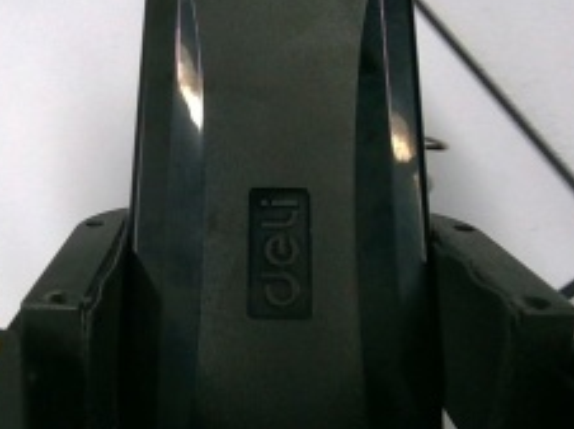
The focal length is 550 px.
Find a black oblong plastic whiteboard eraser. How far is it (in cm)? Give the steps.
Pixel: (270, 209)
Opposite edges: (130, 222), (425, 222)
Apparent span = 425 - 130 = 295 px
True span ≈ 4.1 cm
Depth = focal length * true span / apparent span = 550 * 4.1 / 295 = 7.6 cm
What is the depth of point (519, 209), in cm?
14.8
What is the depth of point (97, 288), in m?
0.069
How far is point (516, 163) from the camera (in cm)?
15.3
